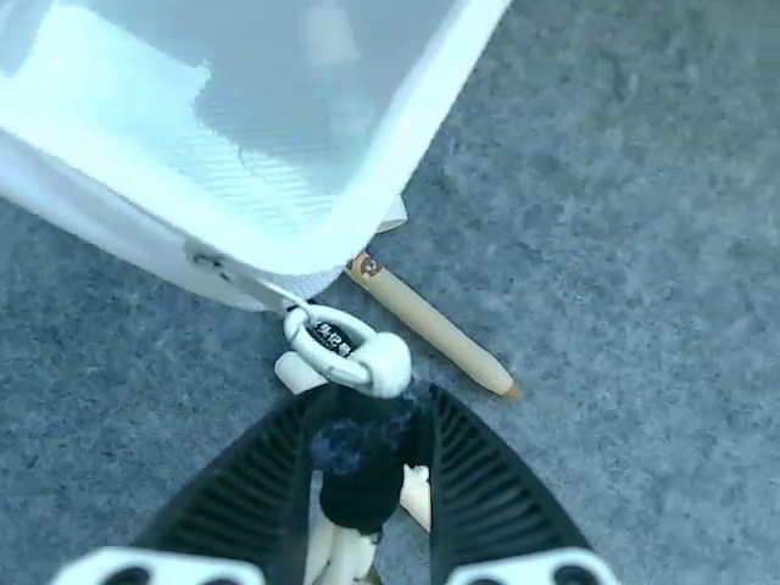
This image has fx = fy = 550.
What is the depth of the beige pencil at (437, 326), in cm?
20.2
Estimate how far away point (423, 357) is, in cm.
20.7
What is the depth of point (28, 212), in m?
0.211
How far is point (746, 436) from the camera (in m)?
0.202
